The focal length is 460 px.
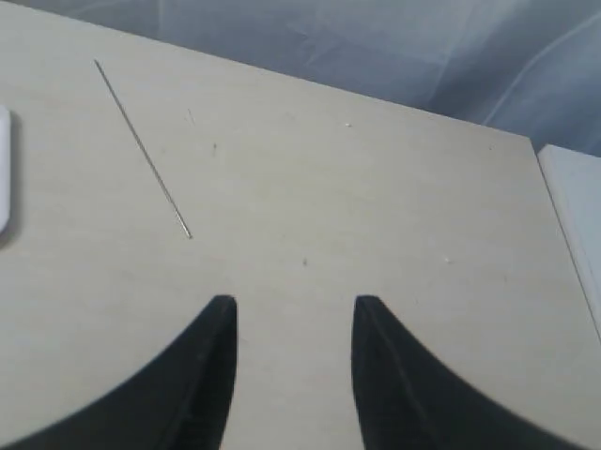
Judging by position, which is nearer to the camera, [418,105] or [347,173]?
[347,173]

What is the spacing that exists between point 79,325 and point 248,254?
158 millimetres

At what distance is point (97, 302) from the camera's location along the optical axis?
0.390 m

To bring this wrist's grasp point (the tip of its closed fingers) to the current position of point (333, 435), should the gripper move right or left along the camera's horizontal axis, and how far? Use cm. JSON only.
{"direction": "right", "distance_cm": 2.8}

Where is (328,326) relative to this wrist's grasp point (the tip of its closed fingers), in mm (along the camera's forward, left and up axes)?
(307, -28, -80)

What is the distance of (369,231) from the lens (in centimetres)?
51.2

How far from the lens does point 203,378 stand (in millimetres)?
79

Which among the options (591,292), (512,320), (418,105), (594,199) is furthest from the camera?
(418,105)

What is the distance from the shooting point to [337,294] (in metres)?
0.451

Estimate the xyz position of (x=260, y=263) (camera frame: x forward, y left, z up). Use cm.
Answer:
(45.2, 3.7, -5.7)

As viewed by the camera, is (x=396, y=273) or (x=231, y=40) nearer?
(x=396, y=273)

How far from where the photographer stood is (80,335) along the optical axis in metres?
0.370

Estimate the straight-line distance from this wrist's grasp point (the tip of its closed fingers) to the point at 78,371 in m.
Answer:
0.301

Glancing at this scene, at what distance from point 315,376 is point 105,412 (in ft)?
1.152

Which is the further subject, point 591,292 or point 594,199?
point 594,199

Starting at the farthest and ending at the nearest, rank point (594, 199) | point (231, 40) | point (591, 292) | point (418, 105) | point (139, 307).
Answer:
1. point (418, 105)
2. point (231, 40)
3. point (594, 199)
4. point (591, 292)
5. point (139, 307)

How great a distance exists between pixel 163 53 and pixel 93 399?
444mm

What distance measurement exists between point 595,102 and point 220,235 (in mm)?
637

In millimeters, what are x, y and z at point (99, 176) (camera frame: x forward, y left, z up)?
(470, 202, 30)

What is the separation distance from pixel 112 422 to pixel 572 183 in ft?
2.268

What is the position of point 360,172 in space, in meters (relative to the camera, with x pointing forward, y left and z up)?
(0.567, -0.075, 0.041)

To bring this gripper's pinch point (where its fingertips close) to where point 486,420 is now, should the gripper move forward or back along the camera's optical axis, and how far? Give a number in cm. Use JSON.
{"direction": "back", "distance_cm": 5.3}

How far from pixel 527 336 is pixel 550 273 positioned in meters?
0.102

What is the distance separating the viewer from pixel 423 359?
3.42 inches

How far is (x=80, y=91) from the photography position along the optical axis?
53.9 cm

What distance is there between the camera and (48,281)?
1.282ft

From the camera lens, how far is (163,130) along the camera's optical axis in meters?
0.532
